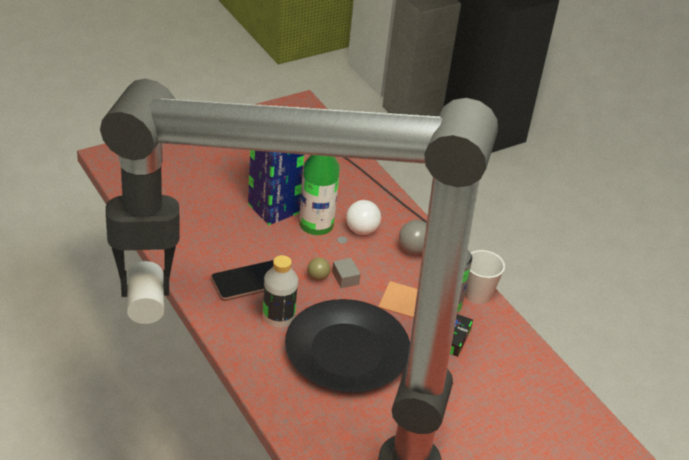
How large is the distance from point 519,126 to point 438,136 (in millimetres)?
2443

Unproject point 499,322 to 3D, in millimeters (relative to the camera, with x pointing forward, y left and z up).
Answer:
(2079, -279, -166)

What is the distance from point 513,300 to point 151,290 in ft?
5.687

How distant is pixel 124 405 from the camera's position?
2842mm

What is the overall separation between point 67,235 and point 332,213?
133.4 cm

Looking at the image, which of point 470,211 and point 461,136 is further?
point 470,211

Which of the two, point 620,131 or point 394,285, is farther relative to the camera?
point 620,131

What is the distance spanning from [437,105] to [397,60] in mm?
220

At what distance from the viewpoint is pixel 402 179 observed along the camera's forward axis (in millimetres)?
3616

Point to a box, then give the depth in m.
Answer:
[275,185], 2.164 m

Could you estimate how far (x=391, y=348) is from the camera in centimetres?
199.5

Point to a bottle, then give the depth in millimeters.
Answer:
[280, 293], 1968 millimeters

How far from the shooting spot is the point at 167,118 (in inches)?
57.99

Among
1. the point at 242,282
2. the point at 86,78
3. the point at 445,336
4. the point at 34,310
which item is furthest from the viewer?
the point at 86,78

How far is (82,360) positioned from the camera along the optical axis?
294.0 centimetres

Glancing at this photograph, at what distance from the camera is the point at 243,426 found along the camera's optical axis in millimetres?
2825

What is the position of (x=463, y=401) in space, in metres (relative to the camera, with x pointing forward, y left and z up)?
(1.931, -0.199, -0.287)

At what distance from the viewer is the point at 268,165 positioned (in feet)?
7.021

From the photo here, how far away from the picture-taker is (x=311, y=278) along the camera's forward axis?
2.109 metres
